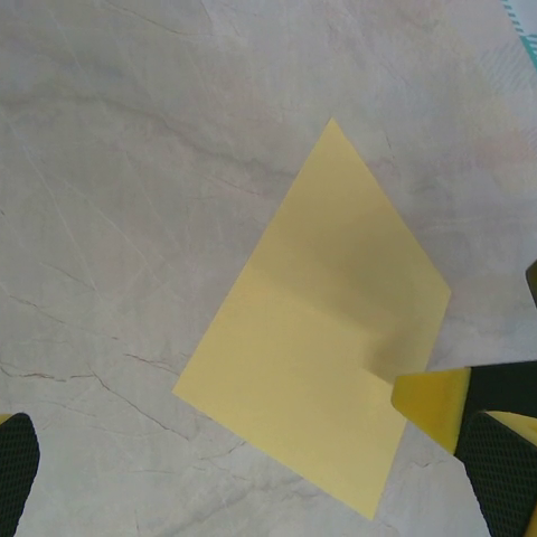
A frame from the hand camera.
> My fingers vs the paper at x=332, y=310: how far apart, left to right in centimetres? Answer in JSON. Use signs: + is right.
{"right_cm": 5.6}
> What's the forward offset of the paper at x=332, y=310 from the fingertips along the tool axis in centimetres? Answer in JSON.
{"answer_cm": 17.3}
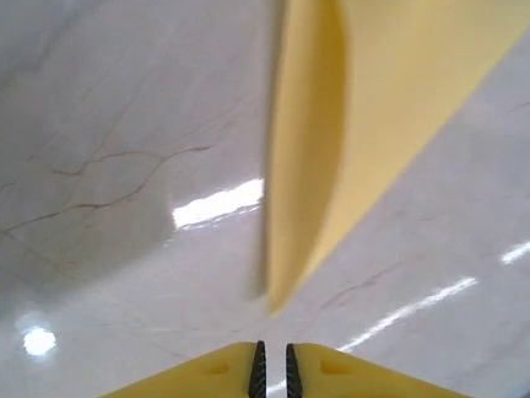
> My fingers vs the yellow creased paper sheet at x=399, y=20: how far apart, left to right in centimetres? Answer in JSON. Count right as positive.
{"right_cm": 3.6}
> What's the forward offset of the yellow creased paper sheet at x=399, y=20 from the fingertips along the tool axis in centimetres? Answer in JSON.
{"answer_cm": 7.5}
